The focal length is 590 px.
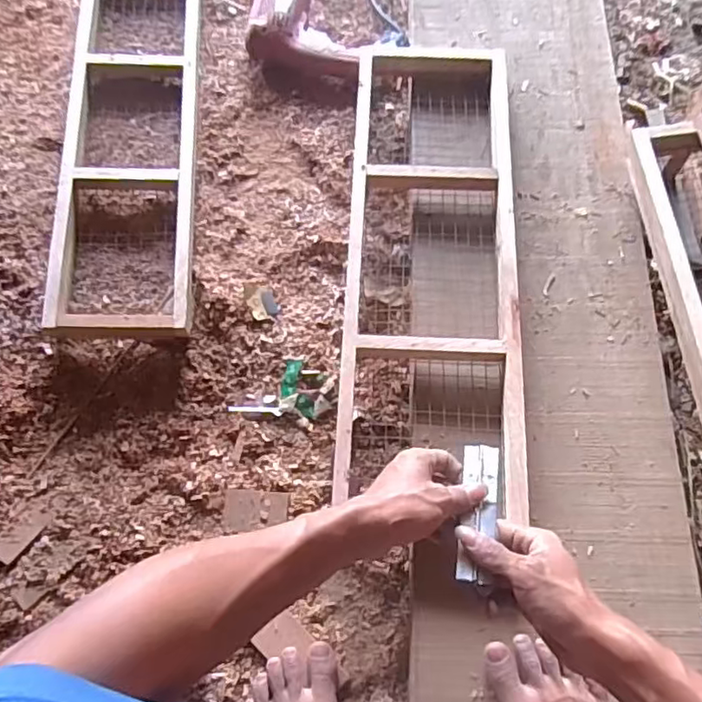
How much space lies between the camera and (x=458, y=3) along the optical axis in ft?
2.951

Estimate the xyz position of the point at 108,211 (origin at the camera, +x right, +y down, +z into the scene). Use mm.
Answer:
(-317, -182, 779)

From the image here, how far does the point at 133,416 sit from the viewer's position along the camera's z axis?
2.268ft

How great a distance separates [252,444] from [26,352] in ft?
0.972

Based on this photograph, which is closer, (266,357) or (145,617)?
(145,617)

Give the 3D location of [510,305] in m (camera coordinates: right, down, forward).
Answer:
(0.175, -0.049, 0.665)

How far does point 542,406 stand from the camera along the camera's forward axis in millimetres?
654

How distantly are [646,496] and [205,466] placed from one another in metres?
0.477

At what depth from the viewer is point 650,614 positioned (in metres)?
0.568

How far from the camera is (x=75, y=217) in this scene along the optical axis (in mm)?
767

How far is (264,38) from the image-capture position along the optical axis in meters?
0.860

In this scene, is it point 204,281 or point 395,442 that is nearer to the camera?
point 395,442

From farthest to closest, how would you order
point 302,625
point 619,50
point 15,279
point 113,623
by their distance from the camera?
1. point 619,50
2. point 15,279
3. point 302,625
4. point 113,623

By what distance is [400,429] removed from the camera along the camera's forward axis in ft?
2.202

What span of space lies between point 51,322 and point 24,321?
7.2 cm

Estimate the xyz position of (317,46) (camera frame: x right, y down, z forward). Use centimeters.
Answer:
(-4.8, -43.3, 86.8)

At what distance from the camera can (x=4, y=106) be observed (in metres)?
0.827

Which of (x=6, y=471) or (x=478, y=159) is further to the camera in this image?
(x=478, y=159)

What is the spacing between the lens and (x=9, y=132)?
2.646 feet

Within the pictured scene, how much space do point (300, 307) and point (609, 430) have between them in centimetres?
38.6

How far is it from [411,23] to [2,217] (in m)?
0.631

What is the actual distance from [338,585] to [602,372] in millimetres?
375

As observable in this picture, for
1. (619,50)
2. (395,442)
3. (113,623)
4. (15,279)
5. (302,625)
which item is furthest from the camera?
(619,50)
